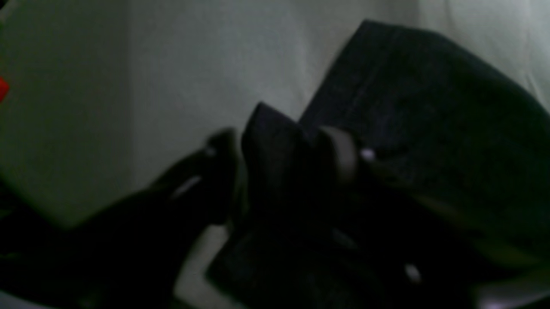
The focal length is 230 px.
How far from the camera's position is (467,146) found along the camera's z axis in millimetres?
137

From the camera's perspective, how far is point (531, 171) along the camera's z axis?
13.4 centimetres

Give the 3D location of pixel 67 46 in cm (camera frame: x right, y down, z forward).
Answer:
(-13.6, -7.1, 14.7)

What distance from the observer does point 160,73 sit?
0.486 ft

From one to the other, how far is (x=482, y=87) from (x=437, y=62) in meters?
0.03

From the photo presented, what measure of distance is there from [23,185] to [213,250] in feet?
0.38

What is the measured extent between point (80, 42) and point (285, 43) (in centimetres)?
13.3

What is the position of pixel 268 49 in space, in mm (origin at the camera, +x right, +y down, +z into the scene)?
(-7, -72, 157)

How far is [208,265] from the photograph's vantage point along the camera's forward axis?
0.12 m

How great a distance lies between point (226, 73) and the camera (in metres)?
0.15

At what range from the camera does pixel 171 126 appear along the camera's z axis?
0.14 m

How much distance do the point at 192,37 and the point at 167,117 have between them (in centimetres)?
5.7

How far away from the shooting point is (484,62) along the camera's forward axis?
0.494 feet

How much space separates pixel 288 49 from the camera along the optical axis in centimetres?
15.8

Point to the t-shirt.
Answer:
(430,107)
